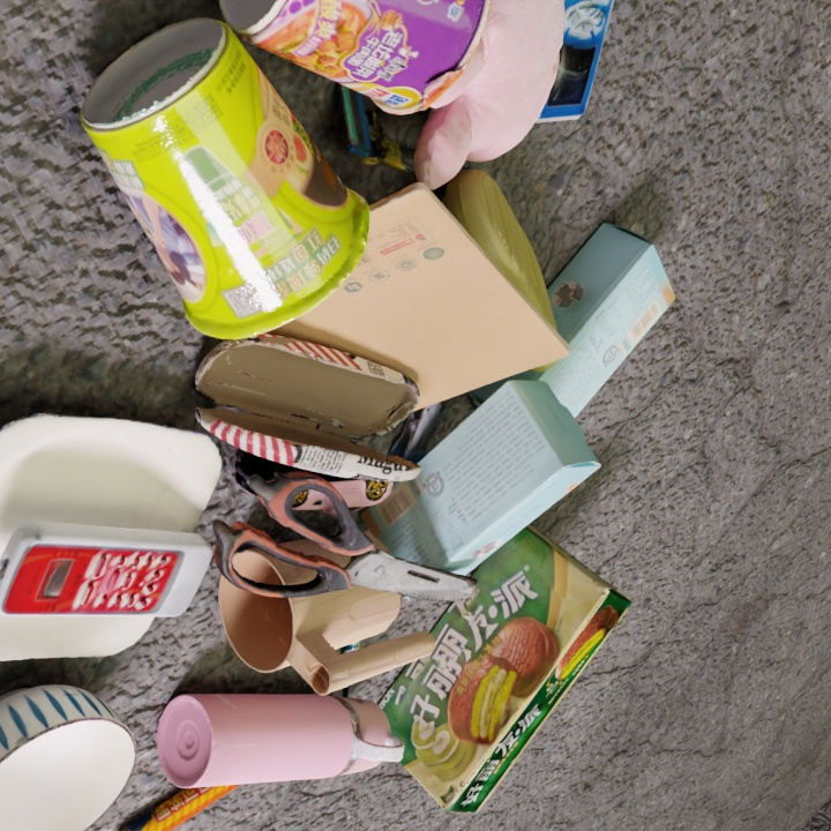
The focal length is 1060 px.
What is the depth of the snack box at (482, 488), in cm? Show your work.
Endpoints: (391, 553), (568, 411)
Physical size ≈ 16.2 cm
Apparent size = √((568 − 391)² + (553 − 411)²) = 227 px
Distance = focal length × physical size / apparent size = 1060 × 16.2 / 227 = 75.6 cm
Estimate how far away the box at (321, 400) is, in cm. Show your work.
Endpoints: (197, 412), (419, 468)
Physical size ≈ 14.2 cm
Apparent size = √((419 − 197)² + (468 − 412)²) = 229 px
Distance = focal length × physical size / apparent size = 1060 × 14.2 / 229 = 65.7 cm
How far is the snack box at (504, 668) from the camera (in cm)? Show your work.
Endpoints: (576, 559), (413, 777)
Physical size ≈ 24.1 cm
Apparent size = √((576 − 413)² + (777 − 559)²) = 272 px
Distance = focal length × physical size / apparent size = 1060 × 24.1 / 272 = 93.9 cm
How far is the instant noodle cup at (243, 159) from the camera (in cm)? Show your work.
Endpoints: (117, 58), (314, 307)
Physical size ≈ 15.4 cm
Apparent size = √((314 − 117)² + (307 − 58)²) = 318 px
Distance = focal length × physical size / apparent size = 1060 × 15.4 / 318 = 51.3 cm
